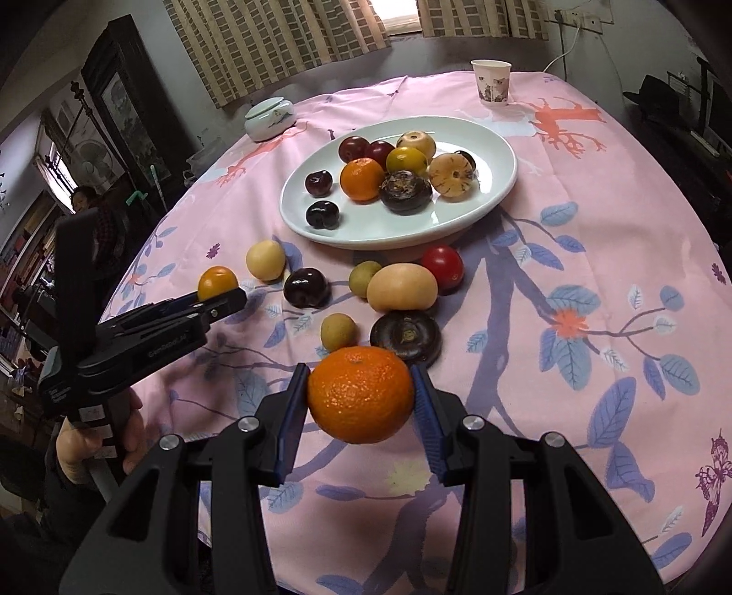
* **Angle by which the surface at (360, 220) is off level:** 1°
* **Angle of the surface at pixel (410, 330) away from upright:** 82°
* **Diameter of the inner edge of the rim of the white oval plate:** 244 mm
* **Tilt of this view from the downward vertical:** 39°
